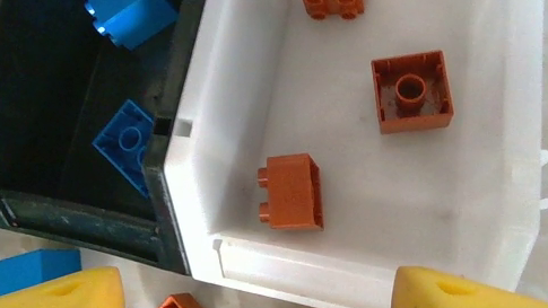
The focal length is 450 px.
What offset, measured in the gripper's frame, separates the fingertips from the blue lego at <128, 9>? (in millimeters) 72 millimetres to the left; 21 millimetres up; 186 millimetres forward
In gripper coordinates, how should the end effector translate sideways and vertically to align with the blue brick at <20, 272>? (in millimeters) 119 millimetres to the left; 93 millimetres down
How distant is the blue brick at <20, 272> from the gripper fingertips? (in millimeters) Approximately 181 millimetres
